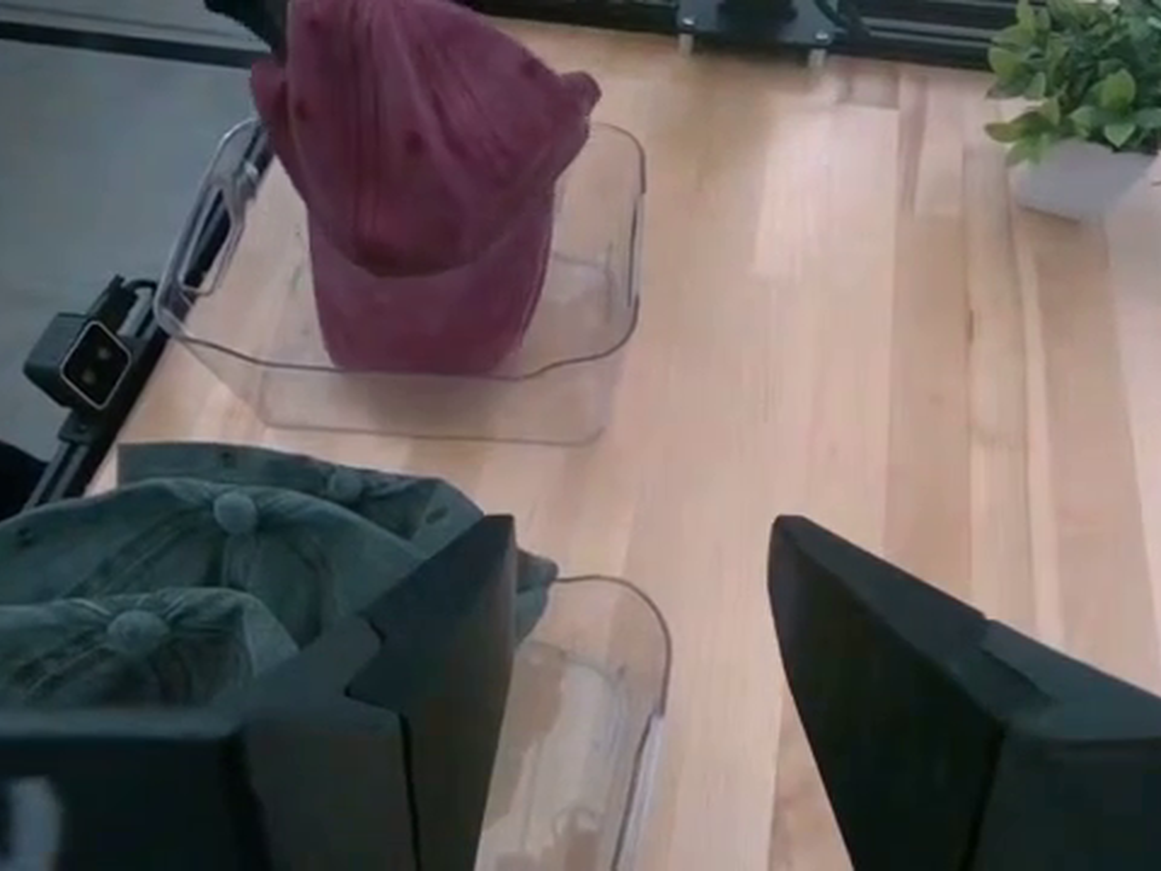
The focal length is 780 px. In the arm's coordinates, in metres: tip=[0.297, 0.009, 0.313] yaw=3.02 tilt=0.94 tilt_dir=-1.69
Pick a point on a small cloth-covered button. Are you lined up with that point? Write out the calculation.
Small cloth-covered button: pixel (139, 630)
Where the gripper would land if it went straight down: (574, 831)
Error right in the picture ≈ -0.138 m
Error up in the picture ≈ 0.034 m
Picture right, in the arm's axes = (cos(yaw), sin(yaw)) = (cos(3.02), sin(3.02)) = (-0.993, 0.121)
Picture up, in the arm's axes = (-sin(yaw), cos(yaw)) = (-0.121, -0.993)
Move = error right × picture right + error up × picture up = -0.138 × (-0.993, 0.121) + 0.034 × (-0.121, -0.993) = (0.133, -0.050) m
Goal = tip + move = (0.297, 0.009) + (0.133, -0.050) = (0.430, -0.041) m
Distance to move = √(0.133² + (-0.050)²) = 0.142 m
Lined up (within 0.02 m)? 0.142 ≥ 0.02, so no
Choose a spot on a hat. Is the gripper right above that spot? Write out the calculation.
Hat: pixel (385, 85)
Where the gripper would land if it went straight down: (574, 831)
Error right in the picture ≈ -0.092 m
Error up in the picture ≈ 0.293 m
Picture right, in the arm's axes = (cos(yaw), sin(yaw)) = (cos(3.02), sin(3.02)) = (-0.993, 0.121)
Picture up, in the arm's axes = (-sin(yaw), cos(yaw)) = (-0.121, -0.993)
Move = error right × picture right + error up × picture up = -0.092 × (-0.993, 0.121) + 0.293 × (-0.121, -0.993) = (0.056, -0.302) m
Goal = tip + move = (0.297, 0.009) + (0.056, -0.302) = (0.353, -0.293) m
Distance to move = √(0.056² + (-0.302)²) = 0.307 m
Lined up (within 0.02 m)? 0.307 ≥ 0.02, so no
